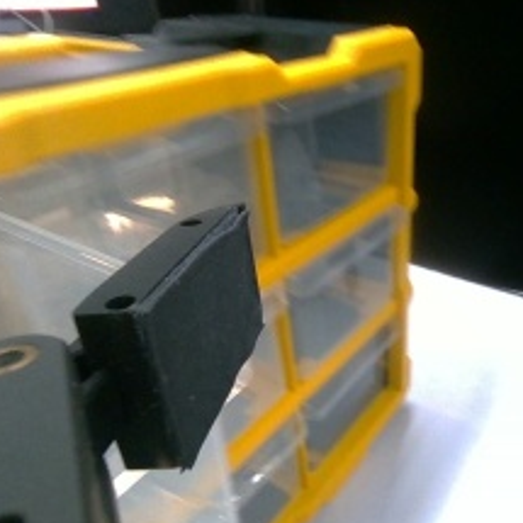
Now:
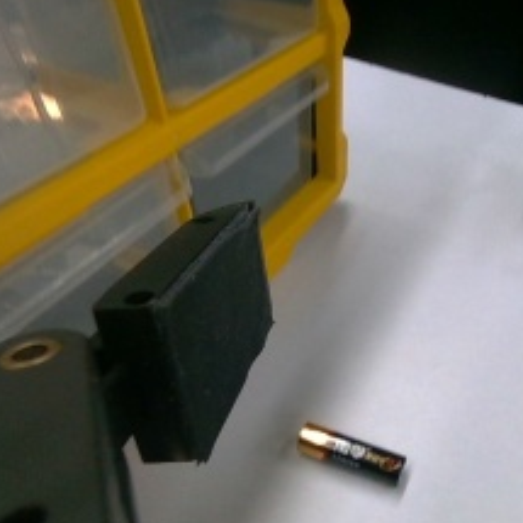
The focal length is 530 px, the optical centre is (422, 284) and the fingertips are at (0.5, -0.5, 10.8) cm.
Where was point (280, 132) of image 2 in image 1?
[364, 375]
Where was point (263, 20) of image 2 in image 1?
[358, 295]
